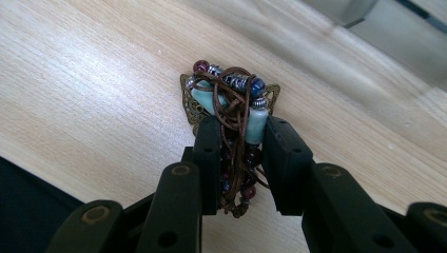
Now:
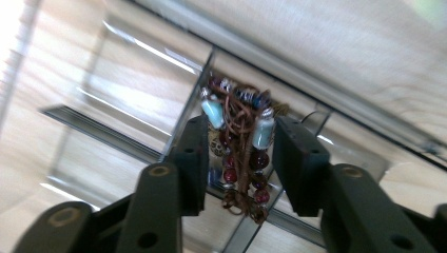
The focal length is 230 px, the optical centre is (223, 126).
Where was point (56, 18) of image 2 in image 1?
out of view
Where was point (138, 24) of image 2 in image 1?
out of view
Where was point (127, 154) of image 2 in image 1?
out of view
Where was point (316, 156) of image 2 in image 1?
on the gripper
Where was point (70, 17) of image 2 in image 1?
out of view
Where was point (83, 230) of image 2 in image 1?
on the gripper
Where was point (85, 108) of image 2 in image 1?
out of view
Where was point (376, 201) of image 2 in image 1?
on the gripper
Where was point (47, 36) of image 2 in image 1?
out of view
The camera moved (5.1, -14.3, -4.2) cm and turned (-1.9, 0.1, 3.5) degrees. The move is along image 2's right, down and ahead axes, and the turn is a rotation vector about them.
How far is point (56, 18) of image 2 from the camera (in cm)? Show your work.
Same point in image 1: out of view, so can't triangulate
Depth by eye ≈ 12.1 cm
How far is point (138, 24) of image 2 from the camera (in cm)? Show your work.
Same point in image 1: out of view, so can't triangulate
Depth by eye ≈ 12.1 cm
